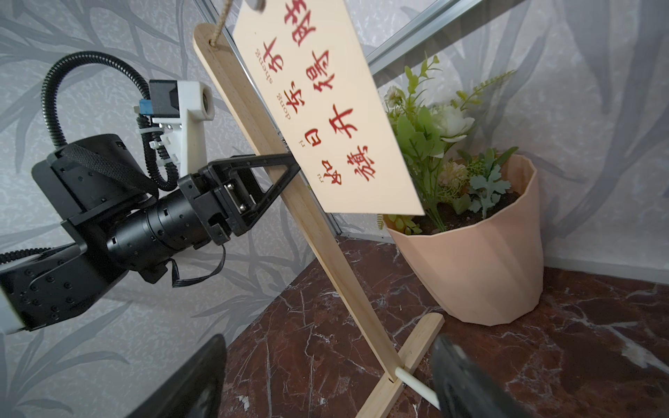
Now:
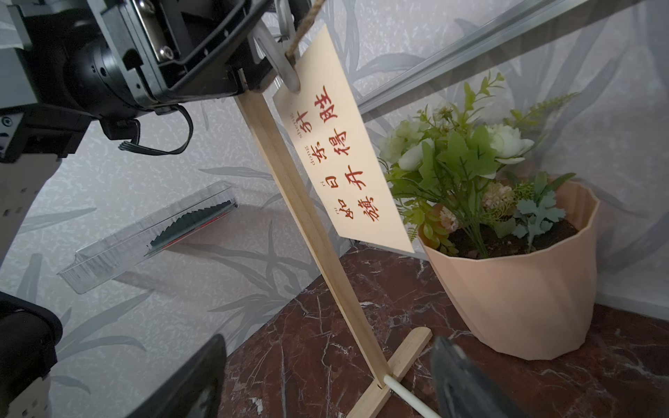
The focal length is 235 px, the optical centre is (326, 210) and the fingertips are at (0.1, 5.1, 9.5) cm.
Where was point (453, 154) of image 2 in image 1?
[403, 137]
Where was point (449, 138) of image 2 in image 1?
[397, 122]
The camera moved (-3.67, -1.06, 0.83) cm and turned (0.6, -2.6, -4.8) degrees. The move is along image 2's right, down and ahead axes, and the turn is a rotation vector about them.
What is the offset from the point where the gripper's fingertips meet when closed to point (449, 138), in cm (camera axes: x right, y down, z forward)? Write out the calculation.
Match in image 1: (397, 122)
Lens distortion: small
With the camera's turn undone = (397, 122) rotated by (-0.6, 2.6, 4.8) degrees = (416, 130)
Disparity in x = 416 - 449 = -33 px
Pixels from centre = 416 - 326 = 90 px
Depth = (focal length * move right - pixels from centre * move ahead) / disparity = (235 * (-3.67) - 90 * 0.83) / (-33) = (-862.45 - 74.7) / (-33) = -937.15 / (-33) = 28.4 cm
Right of the camera ≈ 14.8 cm
Down from the camera ≈ -8.1 cm
From the fingertips = (right, down, depth) - fingertips = (14.8, -8.1, 28.4) - (0.1, 5.1, 9.5) = (14.7, -13.2, 18.9) cm
Between the fingers? no
